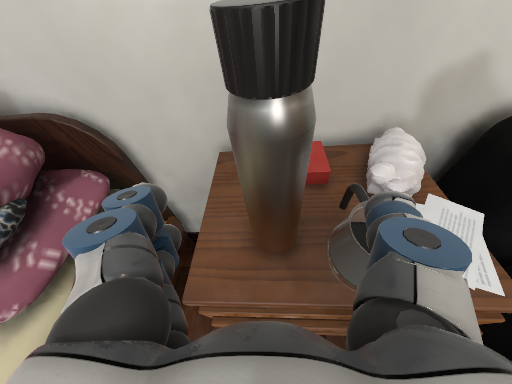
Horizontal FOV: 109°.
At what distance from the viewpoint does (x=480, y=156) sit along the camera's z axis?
1.462 feet

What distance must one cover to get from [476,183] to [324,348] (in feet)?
2.247

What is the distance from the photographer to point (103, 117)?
503 mm

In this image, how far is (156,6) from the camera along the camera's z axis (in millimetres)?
332

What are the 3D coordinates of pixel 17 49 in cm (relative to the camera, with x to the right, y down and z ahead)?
(-50.5, -30.2, 38.9)

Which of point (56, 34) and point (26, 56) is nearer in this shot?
point (56, 34)

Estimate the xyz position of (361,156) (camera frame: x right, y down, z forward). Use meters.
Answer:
(0.281, -0.095, 0.489)

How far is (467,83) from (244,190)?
57.4 centimetres

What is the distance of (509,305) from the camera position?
265 mm

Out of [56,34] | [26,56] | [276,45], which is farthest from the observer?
[26,56]

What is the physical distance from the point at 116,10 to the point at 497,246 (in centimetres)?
93.7

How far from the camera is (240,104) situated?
5.64 inches

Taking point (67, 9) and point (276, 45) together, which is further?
point (67, 9)

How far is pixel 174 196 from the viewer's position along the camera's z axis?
2.531 feet

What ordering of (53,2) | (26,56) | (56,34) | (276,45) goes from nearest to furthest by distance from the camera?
(276,45)
(53,2)
(56,34)
(26,56)

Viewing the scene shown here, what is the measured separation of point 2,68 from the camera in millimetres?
418

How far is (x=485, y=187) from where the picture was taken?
43.7 cm

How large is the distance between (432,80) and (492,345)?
621mm

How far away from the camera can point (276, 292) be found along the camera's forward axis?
30.4cm

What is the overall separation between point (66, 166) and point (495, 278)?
1055 millimetres

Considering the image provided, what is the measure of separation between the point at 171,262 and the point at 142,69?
19.14 inches

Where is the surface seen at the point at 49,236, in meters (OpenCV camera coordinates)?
(-0.451, 0.097, 0.402)
